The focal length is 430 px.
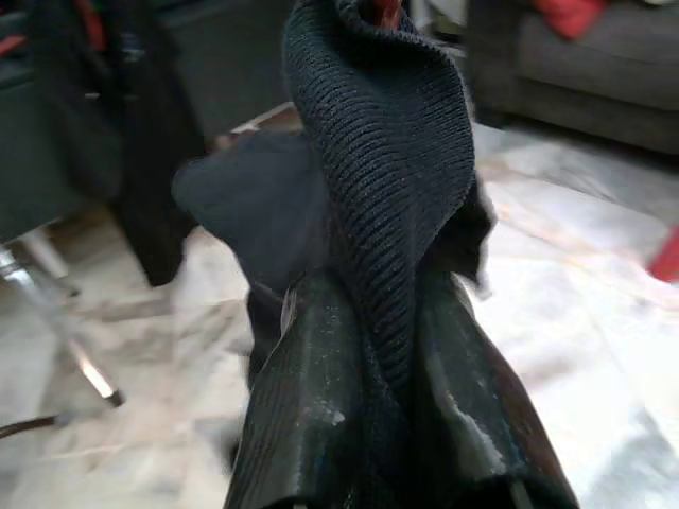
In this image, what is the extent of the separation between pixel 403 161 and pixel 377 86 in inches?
0.64

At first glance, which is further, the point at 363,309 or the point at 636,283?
the point at 636,283

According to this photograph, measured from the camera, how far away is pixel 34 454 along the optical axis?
2.731ft

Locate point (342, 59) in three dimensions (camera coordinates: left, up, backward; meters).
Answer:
(0.000, 0.036, -0.077)

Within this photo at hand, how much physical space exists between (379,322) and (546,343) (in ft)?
2.997

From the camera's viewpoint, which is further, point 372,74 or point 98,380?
point 98,380

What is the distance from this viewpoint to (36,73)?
0.706 m

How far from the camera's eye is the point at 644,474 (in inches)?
27.23

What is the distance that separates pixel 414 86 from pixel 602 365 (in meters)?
0.917

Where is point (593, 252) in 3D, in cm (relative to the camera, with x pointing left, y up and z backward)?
(-58.9, 0.7, -99.9)

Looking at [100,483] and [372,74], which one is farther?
[100,483]

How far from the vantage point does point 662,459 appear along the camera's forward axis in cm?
70.2

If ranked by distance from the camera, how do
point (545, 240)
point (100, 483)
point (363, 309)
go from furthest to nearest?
point (545, 240)
point (100, 483)
point (363, 309)

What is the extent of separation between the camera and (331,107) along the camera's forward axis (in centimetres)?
7.3

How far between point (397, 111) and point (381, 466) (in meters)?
0.059

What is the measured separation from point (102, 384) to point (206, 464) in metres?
0.281

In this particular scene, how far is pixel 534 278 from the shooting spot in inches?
38.27

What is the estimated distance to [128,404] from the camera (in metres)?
0.898

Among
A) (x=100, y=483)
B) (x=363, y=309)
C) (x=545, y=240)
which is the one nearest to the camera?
(x=363, y=309)

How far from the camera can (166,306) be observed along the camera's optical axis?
1075 mm

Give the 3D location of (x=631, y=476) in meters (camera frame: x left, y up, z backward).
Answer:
(-0.469, -0.358, -0.692)

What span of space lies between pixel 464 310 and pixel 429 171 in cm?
2.7

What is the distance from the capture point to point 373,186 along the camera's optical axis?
0.067 m
